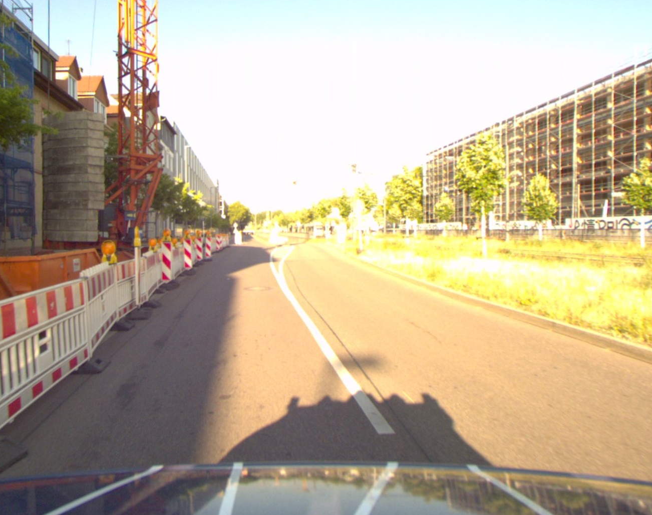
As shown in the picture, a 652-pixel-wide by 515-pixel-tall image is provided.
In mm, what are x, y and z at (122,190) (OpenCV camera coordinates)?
(-7145, -2292, 14677)

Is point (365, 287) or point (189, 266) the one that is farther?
point (189, 266)

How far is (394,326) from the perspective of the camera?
25.9ft

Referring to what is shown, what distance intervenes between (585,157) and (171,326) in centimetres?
7202

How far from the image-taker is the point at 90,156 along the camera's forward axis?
12.4 m

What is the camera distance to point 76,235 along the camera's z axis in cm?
1242

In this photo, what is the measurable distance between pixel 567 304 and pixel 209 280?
1001 centimetres

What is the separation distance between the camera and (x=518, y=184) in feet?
279

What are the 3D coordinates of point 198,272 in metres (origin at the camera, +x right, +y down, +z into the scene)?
(-5.25, 0.60, 17.74)

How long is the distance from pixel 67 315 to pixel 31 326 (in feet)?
2.37

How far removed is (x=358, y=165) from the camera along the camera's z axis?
45.7m

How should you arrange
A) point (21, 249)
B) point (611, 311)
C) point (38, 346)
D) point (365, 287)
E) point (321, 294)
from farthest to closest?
point (21, 249), point (365, 287), point (321, 294), point (611, 311), point (38, 346)

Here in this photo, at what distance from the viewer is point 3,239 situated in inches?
626

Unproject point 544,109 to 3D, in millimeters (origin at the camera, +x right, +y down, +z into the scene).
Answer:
(32538, -23133, 77912)

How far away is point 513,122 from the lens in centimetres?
8606

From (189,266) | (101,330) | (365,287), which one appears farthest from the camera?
(189,266)

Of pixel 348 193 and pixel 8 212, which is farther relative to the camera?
pixel 348 193

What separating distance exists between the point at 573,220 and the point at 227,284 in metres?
57.3

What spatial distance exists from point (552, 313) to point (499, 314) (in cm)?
91

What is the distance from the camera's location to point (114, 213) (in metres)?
15.4

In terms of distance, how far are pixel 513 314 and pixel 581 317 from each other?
0.91 m

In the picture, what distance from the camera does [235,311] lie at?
920 cm

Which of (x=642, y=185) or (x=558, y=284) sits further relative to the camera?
(x=642, y=185)
